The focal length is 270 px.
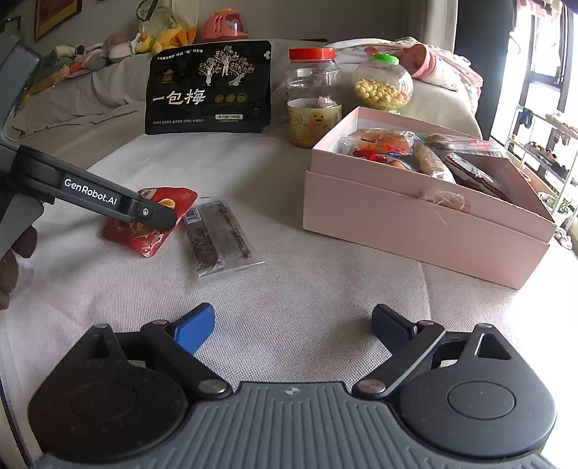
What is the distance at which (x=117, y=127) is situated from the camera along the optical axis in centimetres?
72.1

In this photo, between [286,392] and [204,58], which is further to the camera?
[204,58]

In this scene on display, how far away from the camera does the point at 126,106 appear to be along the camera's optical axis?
0.968 meters

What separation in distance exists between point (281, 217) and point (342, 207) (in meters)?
0.063

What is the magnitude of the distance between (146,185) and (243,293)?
0.660 ft

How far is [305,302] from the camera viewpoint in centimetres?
16.4

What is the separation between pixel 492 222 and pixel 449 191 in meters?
0.041

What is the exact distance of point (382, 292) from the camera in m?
0.170

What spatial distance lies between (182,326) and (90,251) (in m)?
0.166

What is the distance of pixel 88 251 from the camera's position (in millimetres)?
188

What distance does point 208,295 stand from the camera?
0.543 ft

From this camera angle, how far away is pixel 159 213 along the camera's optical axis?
0.596ft

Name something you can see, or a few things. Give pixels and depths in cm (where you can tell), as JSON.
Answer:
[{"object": "pink cardboard box", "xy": [415, 224], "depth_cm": 17.3}, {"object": "red-lidded jar", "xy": [313, 97], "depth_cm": 33.7}, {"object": "clear plastic bar wrapper", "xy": [220, 238]}, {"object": "black matte plum bag", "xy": [210, 90], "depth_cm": 38.9}]

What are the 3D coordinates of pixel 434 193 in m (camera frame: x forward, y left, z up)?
(0.155, -0.092, 0.031)

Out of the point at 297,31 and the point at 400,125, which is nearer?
the point at 400,125

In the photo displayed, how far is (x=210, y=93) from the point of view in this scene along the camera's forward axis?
0.390 metres

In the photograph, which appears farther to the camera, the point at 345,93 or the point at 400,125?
the point at 345,93

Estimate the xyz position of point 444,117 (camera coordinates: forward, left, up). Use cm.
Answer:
(34.9, -24.4, 20.1)
